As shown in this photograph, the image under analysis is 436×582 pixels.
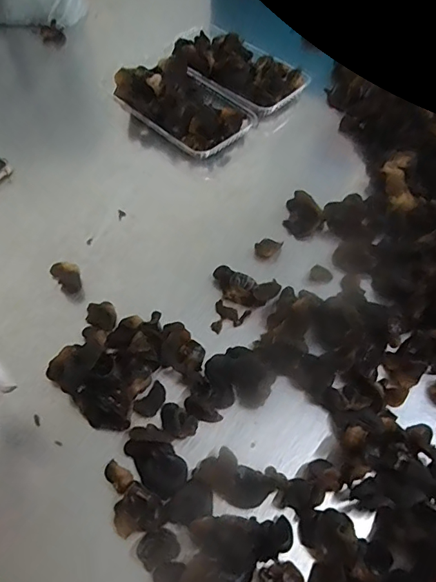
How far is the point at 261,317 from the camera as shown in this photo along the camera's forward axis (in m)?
0.51

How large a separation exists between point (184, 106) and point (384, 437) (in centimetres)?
49.5

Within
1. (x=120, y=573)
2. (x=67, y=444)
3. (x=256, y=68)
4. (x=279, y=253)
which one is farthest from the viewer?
(x=256, y=68)

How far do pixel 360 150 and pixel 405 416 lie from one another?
1.331ft

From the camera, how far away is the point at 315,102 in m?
0.76

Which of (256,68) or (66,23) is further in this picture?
(66,23)

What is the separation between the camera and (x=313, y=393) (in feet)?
1.51

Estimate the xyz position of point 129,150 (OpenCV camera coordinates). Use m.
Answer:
(-0.124, -0.199, 0.656)

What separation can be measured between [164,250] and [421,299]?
0.29 metres

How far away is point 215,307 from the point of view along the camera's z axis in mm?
513

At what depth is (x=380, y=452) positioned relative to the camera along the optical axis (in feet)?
1.39

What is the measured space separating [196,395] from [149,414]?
47 millimetres

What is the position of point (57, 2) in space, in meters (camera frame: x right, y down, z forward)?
(-0.267, -0.481, 0.776)

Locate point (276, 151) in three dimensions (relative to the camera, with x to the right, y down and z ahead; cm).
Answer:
(8.7, -20.7, 69.2)

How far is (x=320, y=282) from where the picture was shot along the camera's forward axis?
54.6 centimetres

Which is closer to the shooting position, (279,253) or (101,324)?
(101,324)

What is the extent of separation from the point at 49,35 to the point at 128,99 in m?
0.24

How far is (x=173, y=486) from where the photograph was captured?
392 mm

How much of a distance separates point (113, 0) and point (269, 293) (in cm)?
68.2

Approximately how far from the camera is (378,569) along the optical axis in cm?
37.2

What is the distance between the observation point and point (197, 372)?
45.1cm

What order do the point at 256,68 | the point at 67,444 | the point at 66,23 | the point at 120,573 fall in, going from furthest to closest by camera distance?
the point at 66,23, the point at 256,68, the point at 67,444, the point at 120,573

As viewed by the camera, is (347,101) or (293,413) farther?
(347,101)
